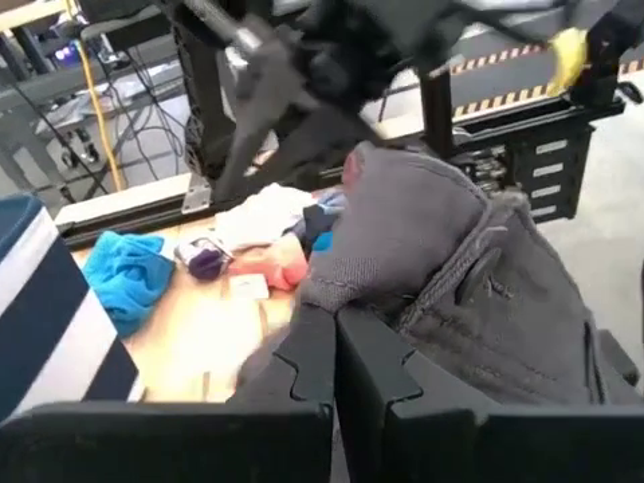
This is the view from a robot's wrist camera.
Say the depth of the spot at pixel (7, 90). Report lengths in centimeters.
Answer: 212.4cm
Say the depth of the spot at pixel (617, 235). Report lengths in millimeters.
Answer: 1459mm
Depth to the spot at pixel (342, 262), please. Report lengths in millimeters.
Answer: 107mm
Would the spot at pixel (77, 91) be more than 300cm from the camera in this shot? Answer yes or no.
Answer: No
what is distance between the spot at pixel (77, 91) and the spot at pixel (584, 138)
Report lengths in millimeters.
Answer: 2298mm
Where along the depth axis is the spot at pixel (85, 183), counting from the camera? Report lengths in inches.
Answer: 99.9in
